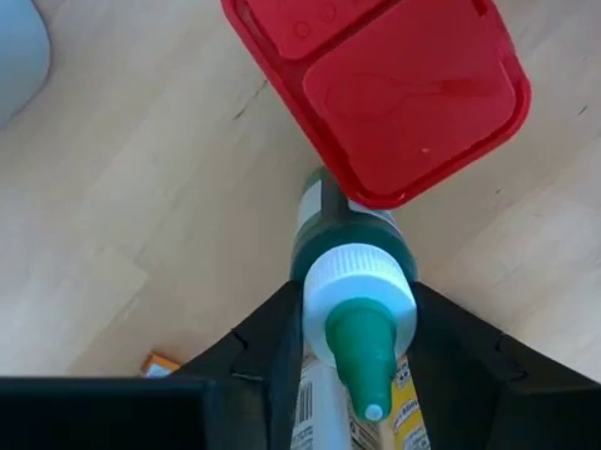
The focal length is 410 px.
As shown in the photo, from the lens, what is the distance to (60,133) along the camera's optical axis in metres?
0.172

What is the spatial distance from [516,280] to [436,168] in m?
0.129

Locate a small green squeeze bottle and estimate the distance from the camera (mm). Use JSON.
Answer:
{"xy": [351, 281], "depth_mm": 85}

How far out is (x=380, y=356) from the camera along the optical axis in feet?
0.243

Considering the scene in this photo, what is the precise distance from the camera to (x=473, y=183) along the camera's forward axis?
0.576ft

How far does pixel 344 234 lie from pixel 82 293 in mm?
156

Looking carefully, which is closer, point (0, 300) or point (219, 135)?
point (219, 135)

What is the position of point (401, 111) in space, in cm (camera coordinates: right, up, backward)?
(2.2, 2.4, -8.7)

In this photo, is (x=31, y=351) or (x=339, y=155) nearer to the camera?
(x=339, y=155)

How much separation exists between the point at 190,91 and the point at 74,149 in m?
0.057

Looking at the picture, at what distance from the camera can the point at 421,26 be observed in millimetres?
80

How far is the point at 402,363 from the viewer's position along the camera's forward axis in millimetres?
168

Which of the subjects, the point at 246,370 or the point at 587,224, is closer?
the point at 246,370

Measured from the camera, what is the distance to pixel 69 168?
0.177 metres

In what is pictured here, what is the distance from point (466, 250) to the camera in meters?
0.187

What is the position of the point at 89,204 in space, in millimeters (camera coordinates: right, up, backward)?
(-94, 9, -183)

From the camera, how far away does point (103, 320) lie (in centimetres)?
20.4

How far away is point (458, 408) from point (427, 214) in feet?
0.396
